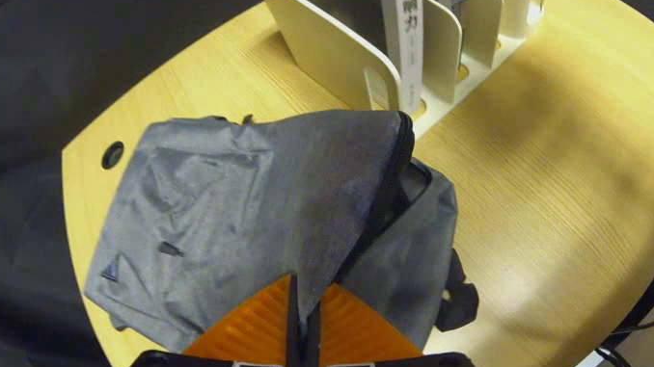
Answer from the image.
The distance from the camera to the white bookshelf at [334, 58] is 29 cm.
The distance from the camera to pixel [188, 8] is 43 cm.
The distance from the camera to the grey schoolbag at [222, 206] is 31 cm.
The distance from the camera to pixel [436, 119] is 33 cm.
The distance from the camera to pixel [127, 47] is 41 cm.
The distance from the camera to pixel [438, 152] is 32 cm.
